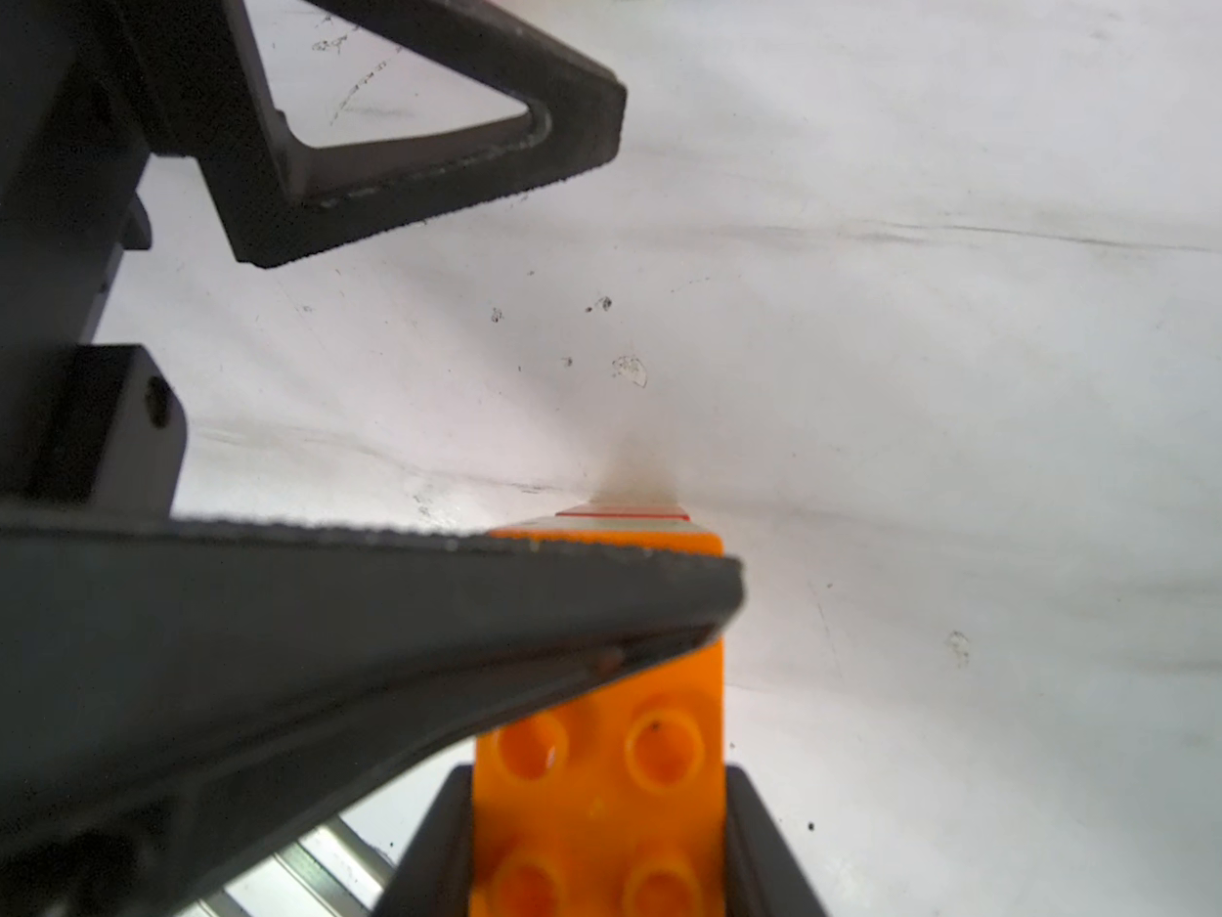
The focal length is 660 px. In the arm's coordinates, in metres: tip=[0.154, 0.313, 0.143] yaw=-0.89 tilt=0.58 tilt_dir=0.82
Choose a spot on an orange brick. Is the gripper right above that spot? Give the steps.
Orange brick: at (596, 897)
Spot straight below the gripper: (599, 817)
Error right in the image ≈ 0.002 m
Error up in the image ≈ 0.000 m
Image right, in the arm's axes = (cos(yaw), sin(yaw)) = (cos(-0.89), sin(-0.89)) = (0.629, -0.777)
Image up, in the arm's axes = (-sin(yaw), cos(yaw)) = (0.777, 0.629)
Move = error right × image right + error up × image up = 0.002 × (0.629, -0.777) + 0.000 × (0.777, 0.629) = (0.001, -0.002) m
New position = tip + move = (0.154, 0.313) + (0.001, -0.002) = (0.155, 0.311) m
Distance to move = √(0.001² + (-0.002)²) = 0.002 m
Lined up (within 0.02 m)? 0.002 < 0.02, so yes
